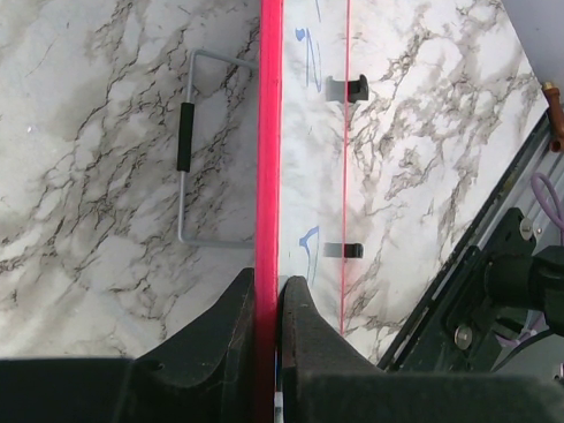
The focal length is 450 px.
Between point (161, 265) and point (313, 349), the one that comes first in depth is point (313, 349).
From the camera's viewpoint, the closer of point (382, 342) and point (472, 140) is point (382, 342).
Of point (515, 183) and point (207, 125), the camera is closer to point (207, 125).
